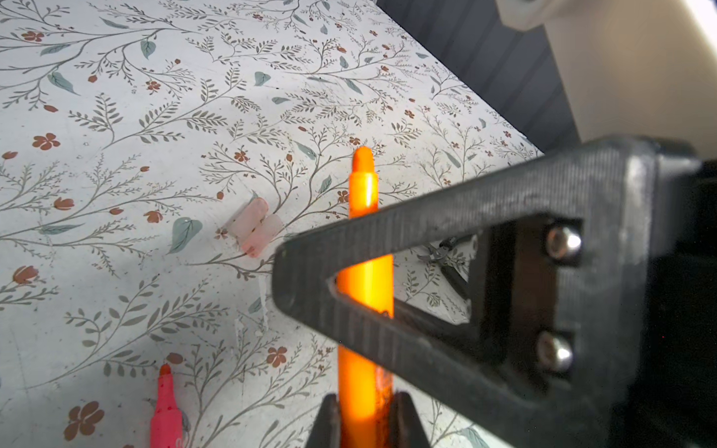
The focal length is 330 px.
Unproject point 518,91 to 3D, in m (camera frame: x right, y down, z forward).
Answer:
(0.300, -0.233, 0.619)

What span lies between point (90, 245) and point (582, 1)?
0.288m

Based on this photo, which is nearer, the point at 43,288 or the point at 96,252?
the point at 43,288

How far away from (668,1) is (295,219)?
10.59 inches

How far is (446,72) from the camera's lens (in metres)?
0.621

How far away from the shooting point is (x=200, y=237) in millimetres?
262

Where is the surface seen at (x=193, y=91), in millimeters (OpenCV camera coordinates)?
(-171, -129, 350)

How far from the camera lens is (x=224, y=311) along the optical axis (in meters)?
0.237

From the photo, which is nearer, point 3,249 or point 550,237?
point 550,237

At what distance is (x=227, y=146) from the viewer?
0.325m

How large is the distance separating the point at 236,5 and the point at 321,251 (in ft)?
1.735

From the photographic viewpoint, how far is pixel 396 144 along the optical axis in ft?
1.412

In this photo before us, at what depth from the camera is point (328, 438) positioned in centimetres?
7.2

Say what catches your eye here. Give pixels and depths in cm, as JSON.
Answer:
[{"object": "orange pen", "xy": [364, 285], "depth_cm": 7.9}]

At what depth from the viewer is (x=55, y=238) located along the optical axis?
0.224 metres

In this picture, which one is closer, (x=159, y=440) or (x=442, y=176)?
(x=159, y=440)

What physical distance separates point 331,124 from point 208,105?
0.135 metres

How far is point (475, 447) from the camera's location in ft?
0.810
